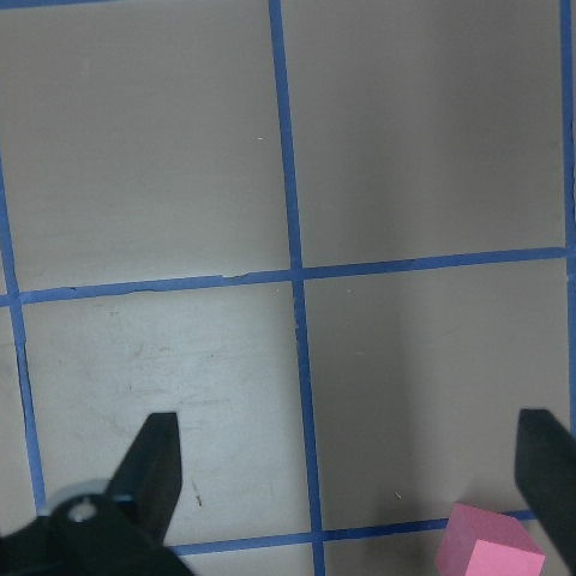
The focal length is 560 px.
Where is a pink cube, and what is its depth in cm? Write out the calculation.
Location: (485, 543)
Opposite edges: (443, 539), (532, 539)
Size in the image = 532 - 443 = 89 px
Real size: about 7.4 cm
Distance from the camera = focal length * real size / size in the image = 560 * 7.4 / 89 = 46.6 cm
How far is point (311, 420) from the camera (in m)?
0.491
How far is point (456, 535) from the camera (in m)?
0.483
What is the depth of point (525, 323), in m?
0.491
